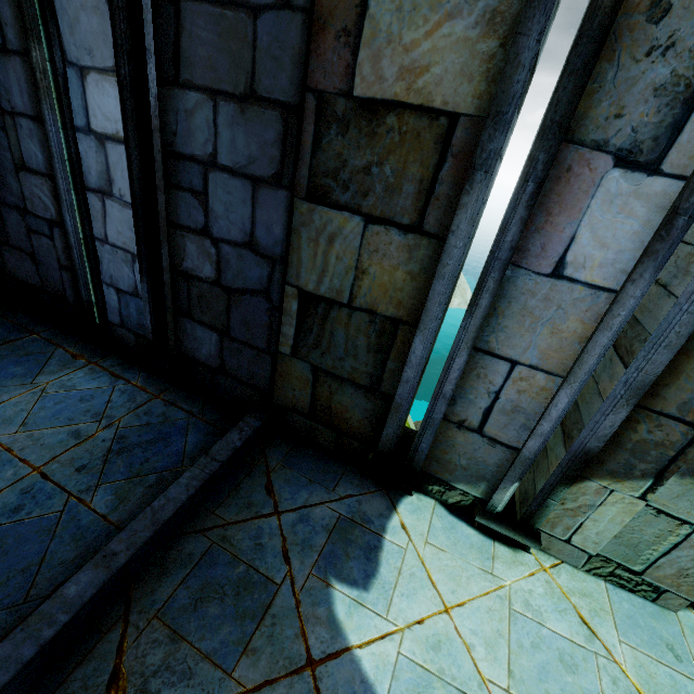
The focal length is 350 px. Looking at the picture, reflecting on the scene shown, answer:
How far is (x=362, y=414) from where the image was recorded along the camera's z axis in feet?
9.76

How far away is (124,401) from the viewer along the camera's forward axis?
3311 millimetres

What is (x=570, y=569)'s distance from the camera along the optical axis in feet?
8.89

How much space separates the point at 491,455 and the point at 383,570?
3.75 ft

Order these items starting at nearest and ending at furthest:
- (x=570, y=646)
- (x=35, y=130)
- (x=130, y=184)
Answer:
(x=570, y=646) < (x=130, y=184) < (x=35, y=130)

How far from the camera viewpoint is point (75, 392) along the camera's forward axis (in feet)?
10.8

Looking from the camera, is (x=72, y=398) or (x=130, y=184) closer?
(x=130, y=184)

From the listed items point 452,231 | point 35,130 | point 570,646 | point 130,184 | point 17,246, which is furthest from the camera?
point 17,246

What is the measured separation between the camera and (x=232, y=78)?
2236 mm

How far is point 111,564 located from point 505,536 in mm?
2745

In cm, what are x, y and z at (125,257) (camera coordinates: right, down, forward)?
(-212, -86, 332)

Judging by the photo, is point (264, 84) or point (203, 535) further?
point (203, 535)

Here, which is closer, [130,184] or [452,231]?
[452,231]

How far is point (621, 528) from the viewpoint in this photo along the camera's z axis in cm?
245

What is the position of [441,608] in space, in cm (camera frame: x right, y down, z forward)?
(63, 173, 230)

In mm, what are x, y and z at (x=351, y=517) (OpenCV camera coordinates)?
(39, 1348, 2738)

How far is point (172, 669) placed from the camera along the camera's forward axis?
181cm

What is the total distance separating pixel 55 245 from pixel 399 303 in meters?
3.75

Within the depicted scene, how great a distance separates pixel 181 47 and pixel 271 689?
12.7 ft

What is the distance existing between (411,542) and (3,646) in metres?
2.35

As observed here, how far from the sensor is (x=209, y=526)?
2.47 meters

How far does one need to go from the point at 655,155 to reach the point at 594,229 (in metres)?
0.37

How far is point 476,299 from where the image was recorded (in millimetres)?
2201
